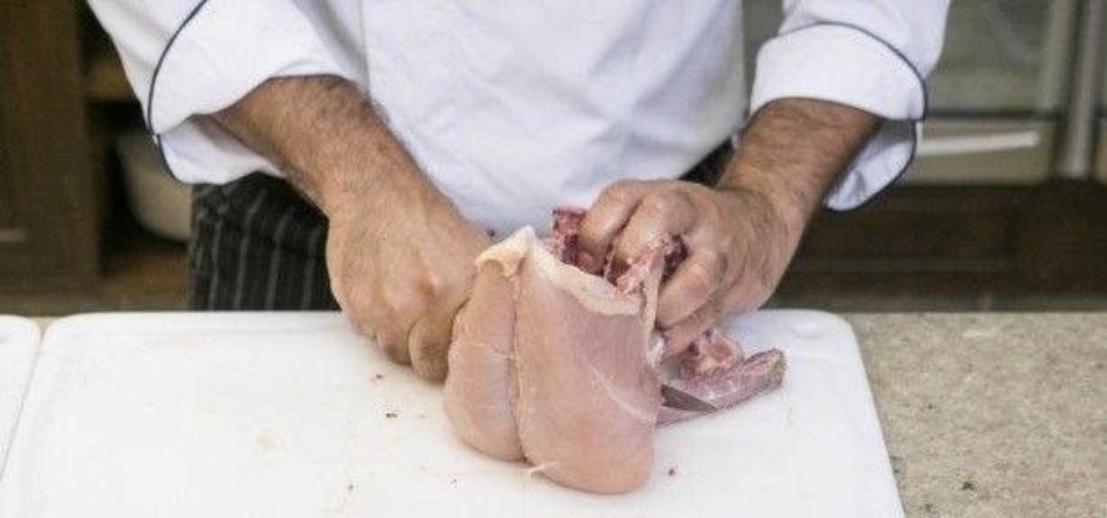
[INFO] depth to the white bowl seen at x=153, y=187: 228.3cm
